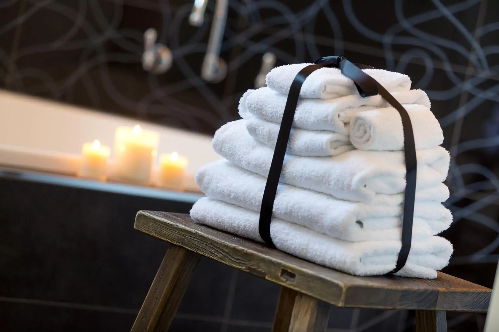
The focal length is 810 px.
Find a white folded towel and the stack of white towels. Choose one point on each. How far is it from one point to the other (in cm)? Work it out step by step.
White folded towel: pixel (326, 245), depth ≈ 94.0 cm
Stack of white towels: pixel (332, 175), depth ≈ 94.1 cm
Gap across the image ≈ 8.2 cm
Depth gap = 94.1 - 94.0 = 0.1 cm
Total distance = √(gap across the image² + depth gap²) = √(8.2² + 0.1²) = 8.2 cm
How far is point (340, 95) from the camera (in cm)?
99.4
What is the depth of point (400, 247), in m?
0.96
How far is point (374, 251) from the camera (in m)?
0.93
